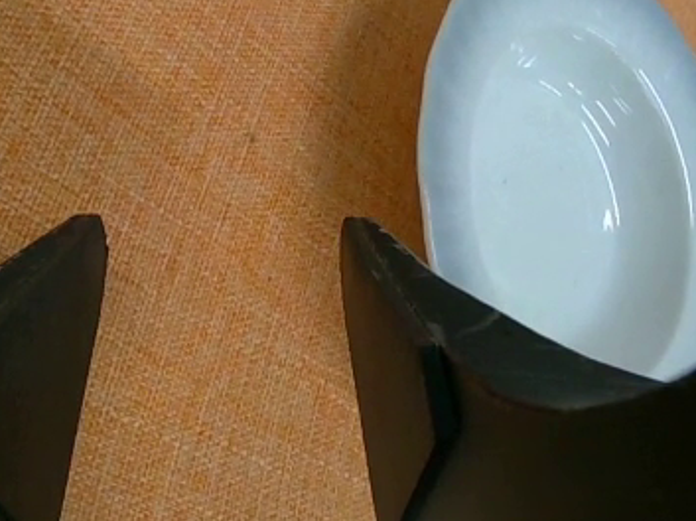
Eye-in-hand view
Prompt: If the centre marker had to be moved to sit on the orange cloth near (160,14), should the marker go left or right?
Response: left

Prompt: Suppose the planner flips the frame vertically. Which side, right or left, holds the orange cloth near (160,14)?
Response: left

